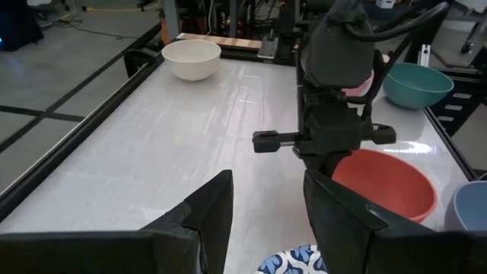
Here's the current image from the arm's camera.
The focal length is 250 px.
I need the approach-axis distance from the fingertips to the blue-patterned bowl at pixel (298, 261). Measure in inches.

Still 3.9 inches.

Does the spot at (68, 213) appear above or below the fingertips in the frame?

The spot at (68, 213) appears below the fingertips in the frame.

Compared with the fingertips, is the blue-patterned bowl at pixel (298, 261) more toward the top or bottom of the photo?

The blue-patterned bowl at pixel (298, 261) is nearer the bottom of the photo than the fingertips.

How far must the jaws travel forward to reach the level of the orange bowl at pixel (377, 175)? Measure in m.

Roughly 0.225 meters ahead of the tips.

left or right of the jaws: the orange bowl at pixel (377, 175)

Right, that's it.

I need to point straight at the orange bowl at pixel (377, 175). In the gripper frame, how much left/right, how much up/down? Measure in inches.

Shift 7.2 inches to the right and 4.6 inches down.

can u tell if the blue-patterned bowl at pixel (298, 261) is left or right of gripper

Right!

